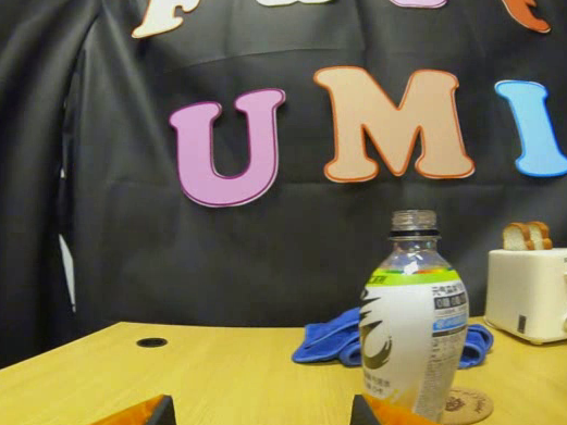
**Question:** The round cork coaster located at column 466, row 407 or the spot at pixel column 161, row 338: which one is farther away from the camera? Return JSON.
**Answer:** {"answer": "spot at pixel column 161, row 338"}

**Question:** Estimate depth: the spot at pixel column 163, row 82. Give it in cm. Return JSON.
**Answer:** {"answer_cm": 86.0}

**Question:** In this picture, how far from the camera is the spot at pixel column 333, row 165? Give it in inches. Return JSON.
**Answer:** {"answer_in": 30.2}

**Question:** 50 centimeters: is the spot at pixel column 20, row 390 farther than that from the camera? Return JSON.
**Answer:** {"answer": false}

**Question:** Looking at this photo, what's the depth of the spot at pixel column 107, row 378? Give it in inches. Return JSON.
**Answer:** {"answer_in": 14.7}

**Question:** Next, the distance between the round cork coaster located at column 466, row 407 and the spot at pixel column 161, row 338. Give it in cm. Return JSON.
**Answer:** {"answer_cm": 53.7}

